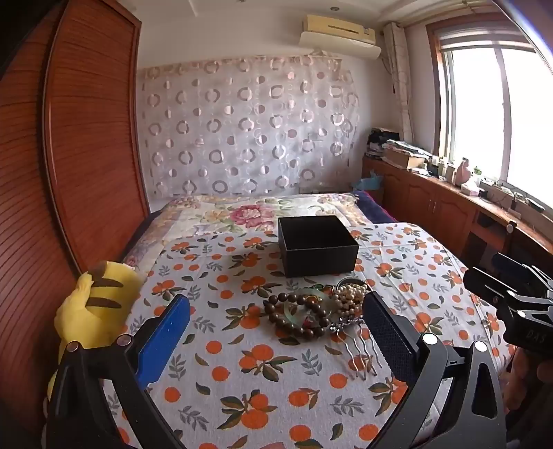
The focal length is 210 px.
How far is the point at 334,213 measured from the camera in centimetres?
127.4

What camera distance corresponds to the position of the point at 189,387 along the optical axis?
18.2 centimetres

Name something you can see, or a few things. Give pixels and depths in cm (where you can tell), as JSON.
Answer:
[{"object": "brown bead bracelet", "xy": [297, 316]}, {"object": "yellow plush", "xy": [93, 311]}, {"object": "open black box", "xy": [316, 245]}, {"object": "metal hair comb", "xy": [359, 349], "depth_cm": 22.8}, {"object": "orange-print cloth", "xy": [242, 380], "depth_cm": 19.8}]

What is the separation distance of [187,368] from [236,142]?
6.805 ft

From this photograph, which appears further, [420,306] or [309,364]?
[420,306]

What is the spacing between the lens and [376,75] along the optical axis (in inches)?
67.56

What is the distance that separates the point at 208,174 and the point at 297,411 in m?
2.177

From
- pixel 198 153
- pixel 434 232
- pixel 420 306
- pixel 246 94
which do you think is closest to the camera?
pixel 420 306

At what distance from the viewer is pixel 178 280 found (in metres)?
0.349

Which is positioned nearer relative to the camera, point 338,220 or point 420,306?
point 420,306

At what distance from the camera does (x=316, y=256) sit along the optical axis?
1.116 ft

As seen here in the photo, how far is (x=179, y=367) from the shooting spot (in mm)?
203

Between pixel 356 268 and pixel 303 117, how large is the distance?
1.982m

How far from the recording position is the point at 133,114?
90.1 cm

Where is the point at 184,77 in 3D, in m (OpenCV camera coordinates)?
(-0.906, -1.567, 1.529)

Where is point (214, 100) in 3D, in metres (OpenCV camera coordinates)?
(-0.605, -1.311, 1.709)

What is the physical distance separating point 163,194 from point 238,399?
2304 millimetres

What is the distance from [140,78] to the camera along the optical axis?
1409 mm
